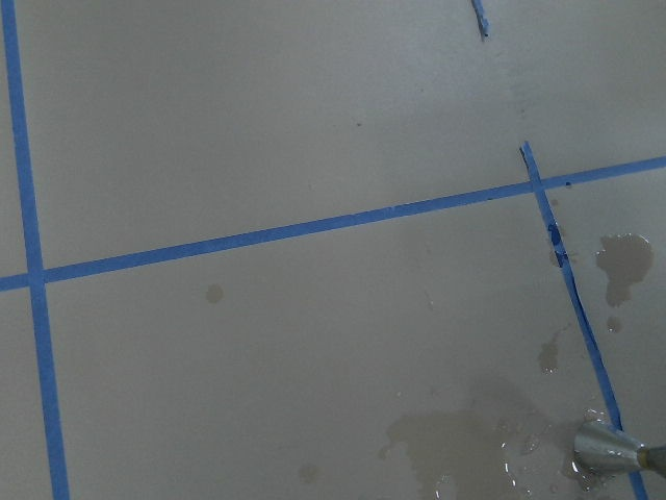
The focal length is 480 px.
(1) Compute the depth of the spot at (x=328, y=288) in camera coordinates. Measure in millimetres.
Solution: The camera sees the spot at (x=328, y=288) at a depth of 372 millimetres.
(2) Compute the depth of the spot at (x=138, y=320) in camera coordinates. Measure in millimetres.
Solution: The camera sees the spot at (x=138, y=320) at a depth of 345 millimetres.
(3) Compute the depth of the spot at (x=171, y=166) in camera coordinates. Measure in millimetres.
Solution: The camera sees the spot at (x=171, y=166) at a depth of 375 millimetres.
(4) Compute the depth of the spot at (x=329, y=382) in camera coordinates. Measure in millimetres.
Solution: The camera sees the spot at (x=329, y=382) at a depth of 356 millimetres.
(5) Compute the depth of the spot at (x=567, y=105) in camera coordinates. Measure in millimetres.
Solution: The camera sees the spot at (x=567, y=105) at a depth of 446 millimetres.
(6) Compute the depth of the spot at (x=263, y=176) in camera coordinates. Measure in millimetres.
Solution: The camera sees the spot at (x=263, y=176) at a depth of 385 millimetres.
